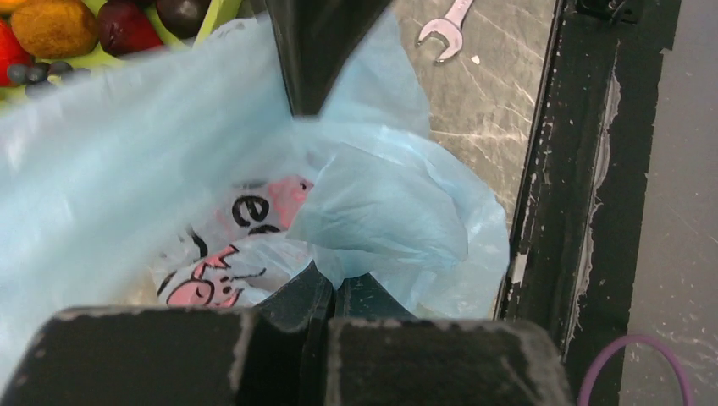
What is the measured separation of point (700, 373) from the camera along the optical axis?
34.4 centimetres

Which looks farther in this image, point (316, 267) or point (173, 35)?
point (173, 35)

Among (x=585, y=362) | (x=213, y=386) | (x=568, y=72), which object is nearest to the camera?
(x=213, y=386)

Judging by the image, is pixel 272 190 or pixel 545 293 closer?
pixel 272 190

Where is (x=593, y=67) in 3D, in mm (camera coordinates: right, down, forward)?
(254, -149, 390)

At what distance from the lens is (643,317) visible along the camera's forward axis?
0.349 meters

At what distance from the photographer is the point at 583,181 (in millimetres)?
369

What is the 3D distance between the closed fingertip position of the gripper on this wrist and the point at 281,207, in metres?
0.095

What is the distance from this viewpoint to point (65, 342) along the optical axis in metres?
0.032

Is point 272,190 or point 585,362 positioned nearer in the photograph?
point 272,190

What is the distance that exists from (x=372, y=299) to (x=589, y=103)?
40.5 cm

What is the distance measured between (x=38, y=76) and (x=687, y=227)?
2.085 ft

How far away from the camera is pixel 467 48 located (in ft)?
1.279

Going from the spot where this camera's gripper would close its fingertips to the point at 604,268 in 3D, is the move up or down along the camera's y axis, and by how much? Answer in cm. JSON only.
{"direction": "down", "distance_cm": 4.4}

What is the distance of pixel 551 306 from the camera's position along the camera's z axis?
13.71 inches

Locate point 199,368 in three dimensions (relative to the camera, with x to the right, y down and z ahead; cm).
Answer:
(-1.3, 1.4, 3.1)

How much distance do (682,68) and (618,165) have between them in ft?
0.454

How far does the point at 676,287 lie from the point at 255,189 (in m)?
0.409

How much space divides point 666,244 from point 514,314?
17.3cm

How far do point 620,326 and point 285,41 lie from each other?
393 millimetres

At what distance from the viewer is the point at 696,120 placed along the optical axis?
384 mm

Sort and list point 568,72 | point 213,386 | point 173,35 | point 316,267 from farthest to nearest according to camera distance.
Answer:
point 568,72
point 173,35
point 316,267
point 213,386

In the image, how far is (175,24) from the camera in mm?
331

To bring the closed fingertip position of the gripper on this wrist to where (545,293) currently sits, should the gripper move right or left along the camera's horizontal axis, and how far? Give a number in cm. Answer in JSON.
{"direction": "right", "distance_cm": 18.7}

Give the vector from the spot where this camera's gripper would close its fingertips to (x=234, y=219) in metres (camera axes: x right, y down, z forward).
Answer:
(-0.071, -0.009, 0.077)

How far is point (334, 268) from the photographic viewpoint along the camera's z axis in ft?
0.358

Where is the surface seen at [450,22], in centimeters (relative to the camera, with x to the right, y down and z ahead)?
(10.0, -19.7, 39.1)
